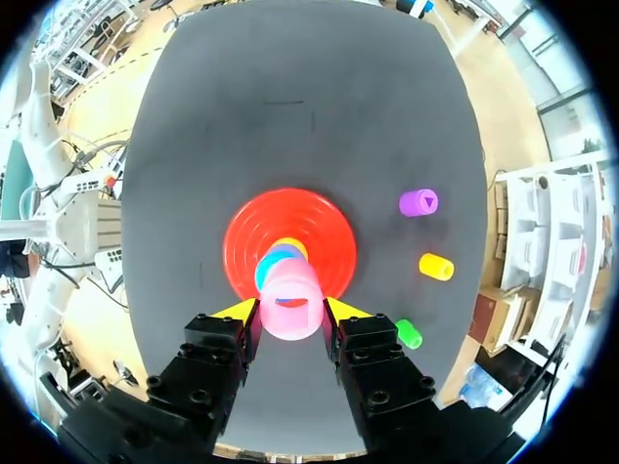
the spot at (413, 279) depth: 0.280 metres.
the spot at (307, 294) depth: 0.106 metres.
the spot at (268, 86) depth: 0.254 metres.
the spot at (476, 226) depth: 0.276 metres.
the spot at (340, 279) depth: 0.255 metres.
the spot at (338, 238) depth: 0.252 metres.
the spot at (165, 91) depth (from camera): 0.245 metres.
